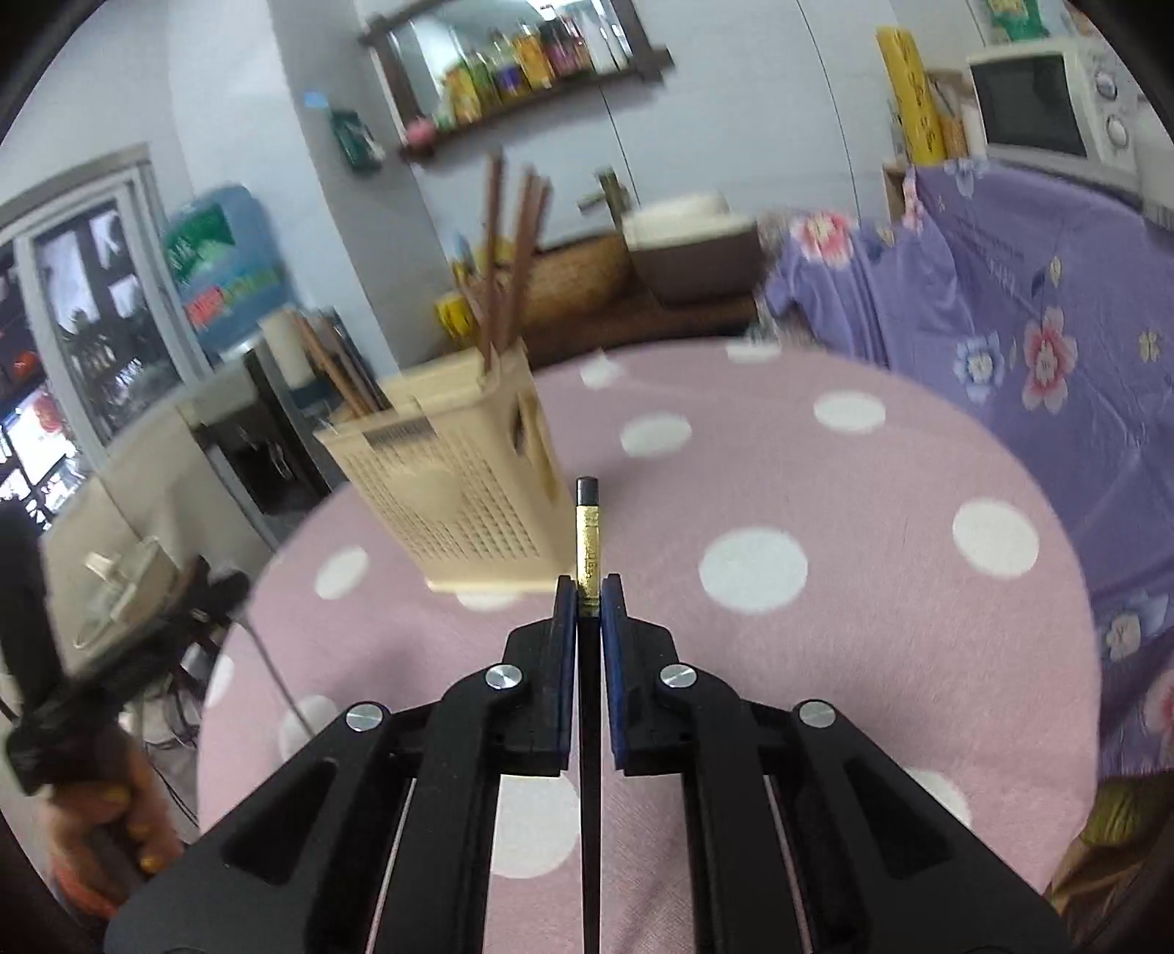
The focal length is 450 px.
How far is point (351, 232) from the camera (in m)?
0.839
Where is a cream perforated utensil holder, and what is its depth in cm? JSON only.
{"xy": [458, 472], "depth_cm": 25.4}
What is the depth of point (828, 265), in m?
0.607
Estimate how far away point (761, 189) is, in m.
0.935
